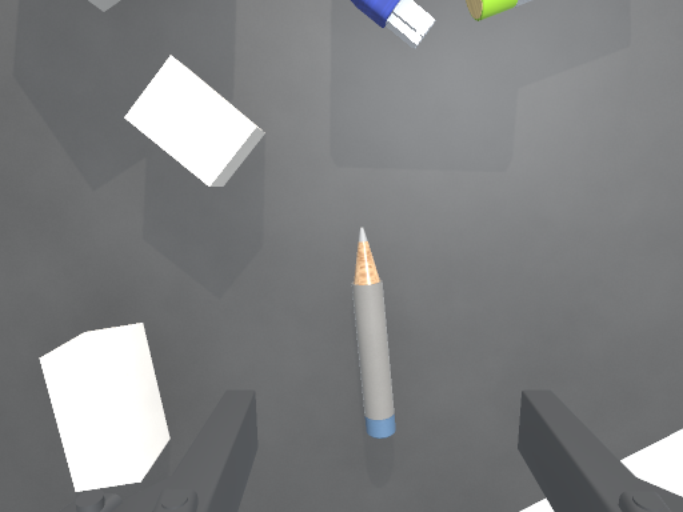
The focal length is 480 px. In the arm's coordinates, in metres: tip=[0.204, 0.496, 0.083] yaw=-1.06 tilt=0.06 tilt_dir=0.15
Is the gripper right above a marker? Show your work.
Marker: at (372, 344)
Spot straight below the gripper: (371, 340)
Offset right in the image ≈ 0.001 m
Offset up in the image ≈ -0.002 m
Image right, in the arm's axes = (cos(yaw), sin(yaw)) = (cos(-1.06), sin(-1.06)) = (0.489, -0.872)
Image up, in the arm's axes = (-sin(yaw), cos(yaw)) = (0.872, 0.489)
Move = offset right * image right + offset up * image up = 0.001 * (0.489, -0.872) + (-0.002) * (0.872, 0.489) = (-0.001, -0.002) m
New position = tip + move = (0.204, 0.496) + (-0.001, -0.002) = (0.203, 0.494) m
Length of the move = sqrt((-0.001)^2 + (-0.002)^2) = 0.002 m
Lined up (within 0.02 m)? 0.002 < 0.02, so yes
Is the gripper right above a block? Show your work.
Block: at (107, 406)
Spot straight below the gripper: (371, 340)
Offset right in the image ≈ -0.101 m
Offset up in the image ≈ -0.018 m
Image right, in the arm's axes = (cos(yaw), sin(yaw)) = (cos(-1.06), sin(-1.06)) = (0.489, -0.872)
Image up, in the arm's axes = (-sin(yaw), cos(yaw)) = (0.872, 0.489)
Move = offset right * image right + offset up * image up = -0.101 * (0.489, -0.872) + (-0.018) * (0.872, 0.489) = (-0.065, 0.079) m
New position = tip + move = (0.204, 0.496) + (-0.065, 0.079) = (0.139, 0.575) m
Length of the move = sqrt((-0.065)^2 + 0.079^2) = 0.102 m
Lined up (within 0.02 m)? 0.102 >= 0.02, so no
